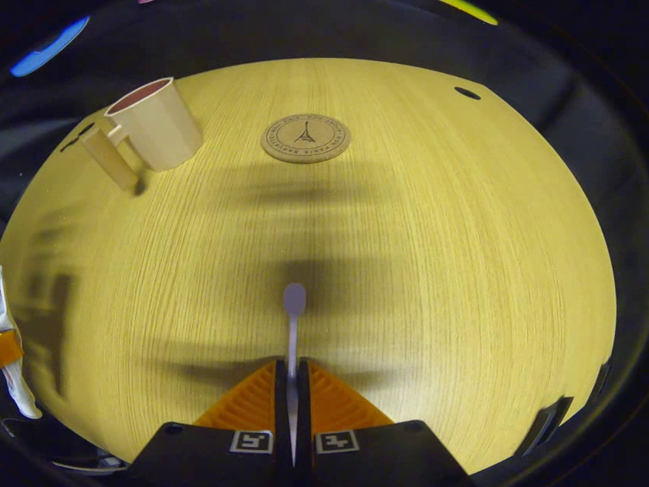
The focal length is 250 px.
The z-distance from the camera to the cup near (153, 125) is 165 millimeters.
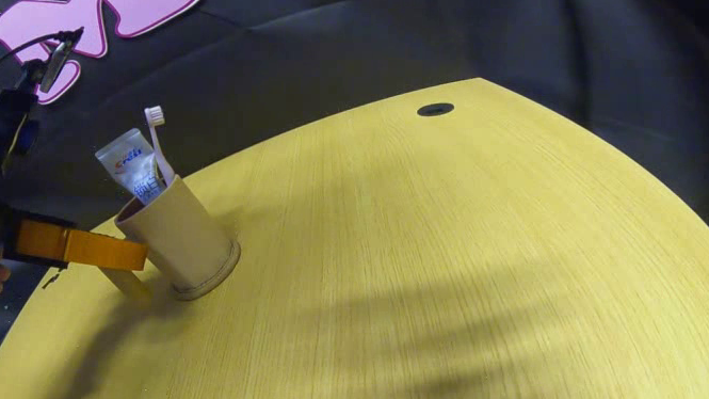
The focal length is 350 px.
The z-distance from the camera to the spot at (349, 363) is 177 millimeters.
